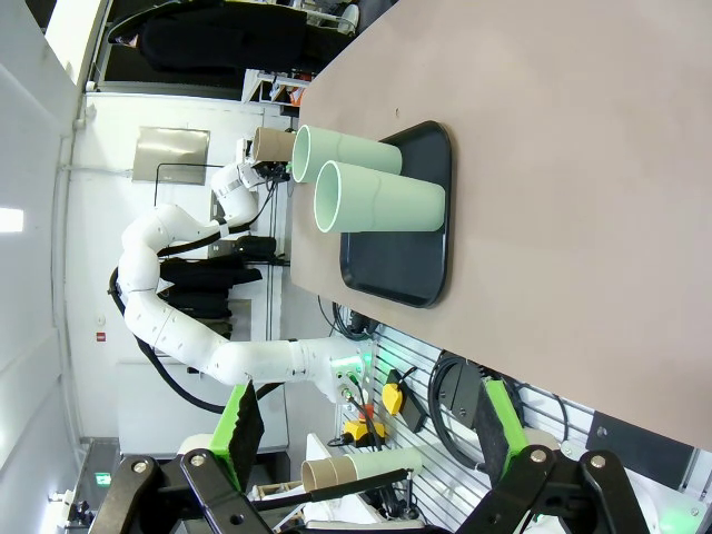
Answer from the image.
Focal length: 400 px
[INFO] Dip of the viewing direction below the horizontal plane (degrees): 25
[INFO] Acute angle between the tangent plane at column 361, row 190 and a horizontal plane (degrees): 83
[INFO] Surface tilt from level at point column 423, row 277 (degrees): 0
